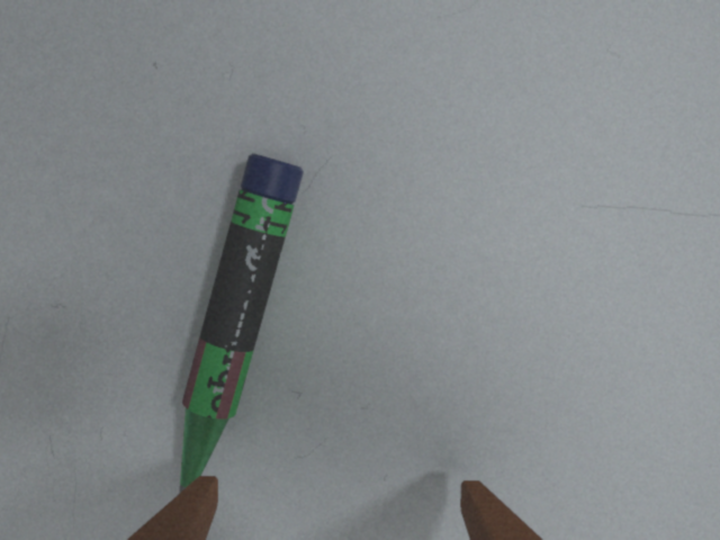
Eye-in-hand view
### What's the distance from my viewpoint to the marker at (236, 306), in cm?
Depth: 18.5 cm.

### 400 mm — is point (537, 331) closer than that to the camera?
Yes.

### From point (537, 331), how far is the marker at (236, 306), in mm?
roughly 81 mm

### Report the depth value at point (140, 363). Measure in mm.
About 210 mm from the camera.

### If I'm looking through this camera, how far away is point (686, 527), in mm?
I'd estimate 175 mm.

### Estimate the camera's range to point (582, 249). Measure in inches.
I'd estimate 7.0 in.

